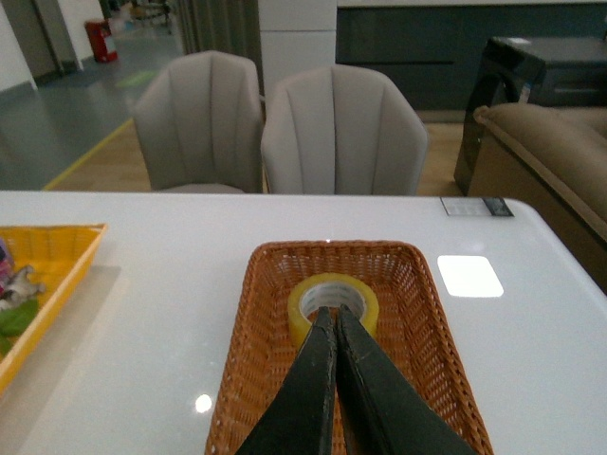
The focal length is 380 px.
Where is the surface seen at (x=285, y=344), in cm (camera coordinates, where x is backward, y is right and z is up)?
(-47.6, -2.3, -14.3)

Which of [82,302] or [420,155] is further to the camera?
[420,155]

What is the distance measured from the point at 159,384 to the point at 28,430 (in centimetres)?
13.8

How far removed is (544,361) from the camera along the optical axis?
476 millimetres

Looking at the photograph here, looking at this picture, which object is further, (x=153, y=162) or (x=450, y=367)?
(x=153, y=162)

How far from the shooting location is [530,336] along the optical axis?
0.51 metres

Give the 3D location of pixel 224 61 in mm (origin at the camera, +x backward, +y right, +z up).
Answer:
(-1286, -271, 584)

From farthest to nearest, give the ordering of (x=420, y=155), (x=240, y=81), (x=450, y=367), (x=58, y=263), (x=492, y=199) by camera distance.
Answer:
(x=240, y=81)
(x=420, y=155)
(x=492, y=199)
(x=58, y=263)
(x=450, y=367)

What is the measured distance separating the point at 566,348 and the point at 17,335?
2.372 ft

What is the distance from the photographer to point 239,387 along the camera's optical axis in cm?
38.3

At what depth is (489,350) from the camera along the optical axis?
1.582 feet

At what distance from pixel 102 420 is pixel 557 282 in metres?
0.67

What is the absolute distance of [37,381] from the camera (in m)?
0.46

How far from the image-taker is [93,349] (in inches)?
19.47

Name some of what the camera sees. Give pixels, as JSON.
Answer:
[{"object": "tape", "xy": [334, 300]}]

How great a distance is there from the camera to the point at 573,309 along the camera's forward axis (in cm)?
55.5

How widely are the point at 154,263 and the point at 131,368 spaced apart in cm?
20.6

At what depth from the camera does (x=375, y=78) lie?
1.04 metres
